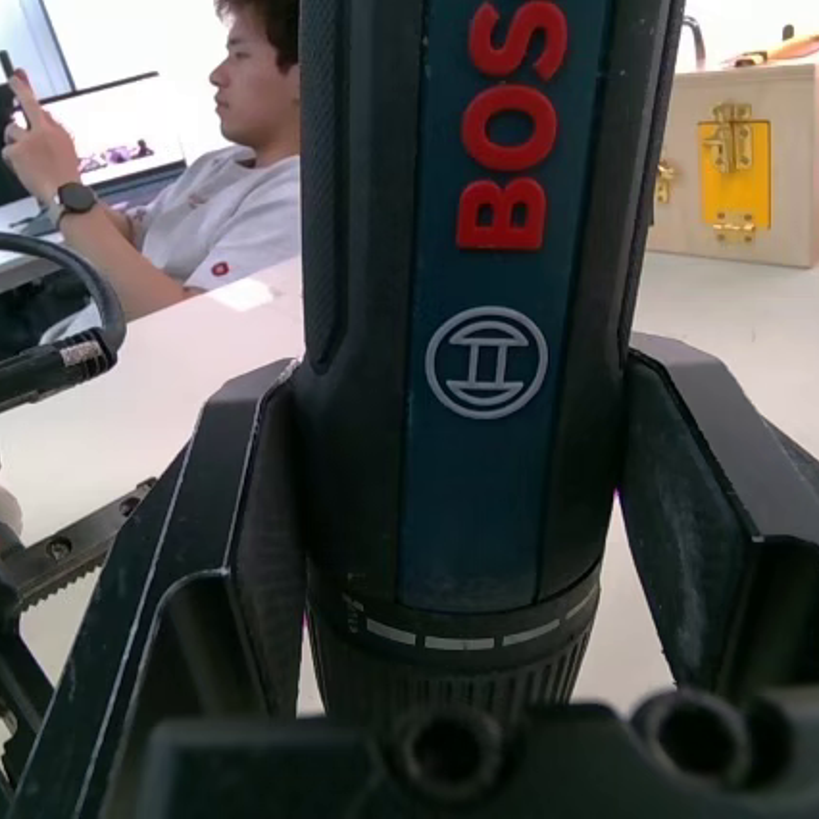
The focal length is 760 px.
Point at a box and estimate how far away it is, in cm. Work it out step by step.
Location: (773, 156)
Edges: (760, 262), (783, 44)
Span in the image = sqrt((783 - 760)**2 + (262 - 44)**2) = 219 px
Actual span ~ 13.6 cm
Distance from the camera = focal length * actual span / span in the image = 760 * 13.6 / 219 = 47.2 cm
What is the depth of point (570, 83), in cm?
6.3
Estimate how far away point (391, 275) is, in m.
0.070
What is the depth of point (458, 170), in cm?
6.6
